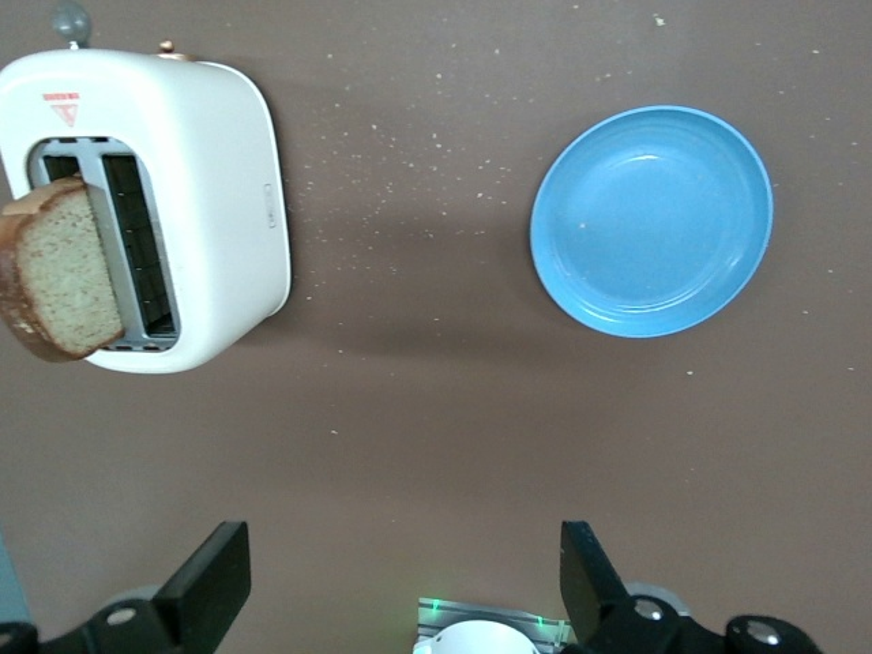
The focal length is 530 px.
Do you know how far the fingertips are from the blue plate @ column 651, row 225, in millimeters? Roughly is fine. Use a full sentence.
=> The gap between the jaw tips and the blue plate is about 390 mm.
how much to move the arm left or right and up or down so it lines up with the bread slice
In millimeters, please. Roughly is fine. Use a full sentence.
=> For the TCP to aim directly at the bread slice, the required in-plane correction is 228 mm left and 65 mm up.
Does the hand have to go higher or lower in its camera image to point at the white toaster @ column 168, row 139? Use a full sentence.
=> As shown by the wrist cam, the gripper reaches the white toaster in aim by moving up.
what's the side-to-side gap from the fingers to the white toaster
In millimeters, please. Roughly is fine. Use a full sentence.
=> The sideways correction needed to align the end effector with the white toaster is 164 mm left.
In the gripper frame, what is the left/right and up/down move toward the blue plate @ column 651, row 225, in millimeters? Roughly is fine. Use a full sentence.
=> The sideways and vertical offset from the gripper's axis to the blue plate @ column 651, row 225 is 195 mm right and 130 mm up.
